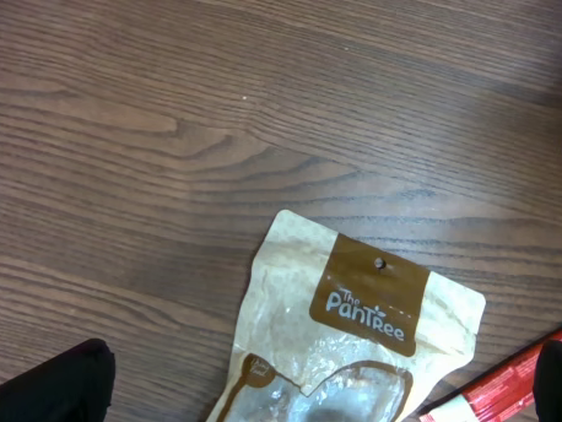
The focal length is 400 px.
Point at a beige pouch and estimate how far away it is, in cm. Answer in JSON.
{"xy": [357, 325], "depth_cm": 24.6}
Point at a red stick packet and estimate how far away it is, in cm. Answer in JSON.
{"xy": [496, 396], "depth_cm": 26.6}
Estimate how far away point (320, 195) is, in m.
0.283
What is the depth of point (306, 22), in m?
0.293
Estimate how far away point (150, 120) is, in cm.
28.3
